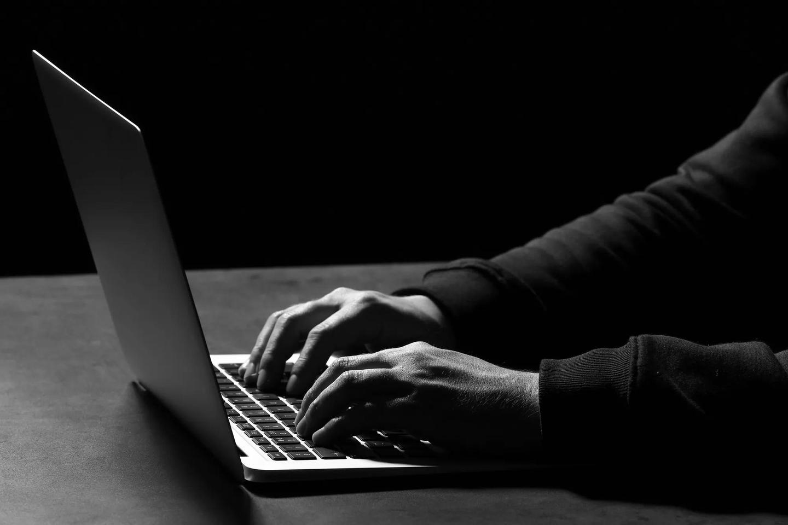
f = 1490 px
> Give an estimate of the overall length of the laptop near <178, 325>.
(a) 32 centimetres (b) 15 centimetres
(a)
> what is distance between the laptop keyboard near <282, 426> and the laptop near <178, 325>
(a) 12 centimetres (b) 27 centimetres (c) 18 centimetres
(a)
